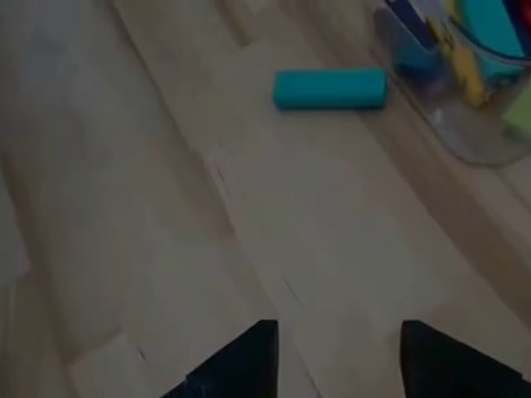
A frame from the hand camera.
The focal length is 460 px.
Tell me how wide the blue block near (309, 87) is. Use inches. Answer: Maybe 1.0 inches.
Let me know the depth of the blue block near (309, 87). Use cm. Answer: About 31.3 centimeters from the camera.
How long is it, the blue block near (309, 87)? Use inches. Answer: Roughly 3.0 inches at its longest.
